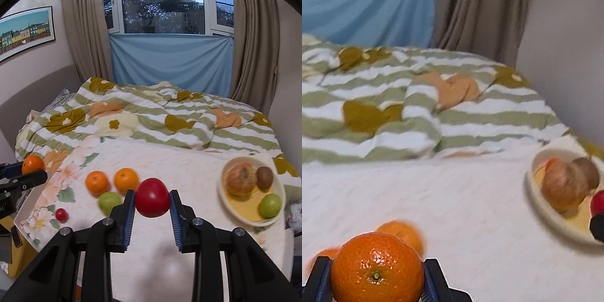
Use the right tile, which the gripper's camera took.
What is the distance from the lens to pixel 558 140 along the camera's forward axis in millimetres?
583

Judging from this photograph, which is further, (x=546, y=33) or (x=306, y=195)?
(x=546, y=33)

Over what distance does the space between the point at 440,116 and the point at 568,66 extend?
66.6cm

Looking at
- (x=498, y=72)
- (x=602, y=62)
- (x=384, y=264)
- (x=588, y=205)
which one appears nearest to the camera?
(x=384, y=264)

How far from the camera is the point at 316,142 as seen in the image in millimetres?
701

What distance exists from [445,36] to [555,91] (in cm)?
62.9

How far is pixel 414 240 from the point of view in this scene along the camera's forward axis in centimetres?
28.6

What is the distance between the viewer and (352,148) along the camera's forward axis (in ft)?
2.33

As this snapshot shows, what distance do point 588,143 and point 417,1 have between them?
1.16 m

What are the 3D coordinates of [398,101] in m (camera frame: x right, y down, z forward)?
(-0.164, -0.156, 0.899)

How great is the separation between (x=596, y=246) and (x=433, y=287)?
392 mm

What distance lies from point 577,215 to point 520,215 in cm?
10.5

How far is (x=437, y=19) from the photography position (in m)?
1.45

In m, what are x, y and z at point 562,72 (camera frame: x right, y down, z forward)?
(0.504, -0.357, 1.235)

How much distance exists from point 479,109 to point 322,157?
0.56 metres

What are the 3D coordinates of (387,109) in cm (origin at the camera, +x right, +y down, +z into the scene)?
(-19.6, -13.0, 87.7)

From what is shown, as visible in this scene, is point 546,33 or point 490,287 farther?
point 546,33

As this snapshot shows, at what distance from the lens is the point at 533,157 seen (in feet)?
1.52

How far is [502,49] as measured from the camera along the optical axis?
1.57m

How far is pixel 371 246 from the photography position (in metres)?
0.10

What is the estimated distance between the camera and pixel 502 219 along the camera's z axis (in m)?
0.40

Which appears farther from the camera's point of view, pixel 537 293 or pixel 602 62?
pixel 602 62

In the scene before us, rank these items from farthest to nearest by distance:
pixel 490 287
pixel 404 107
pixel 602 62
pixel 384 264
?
pixel 602 62
pixel 404 107
pixel 490 287
pixel 384 264
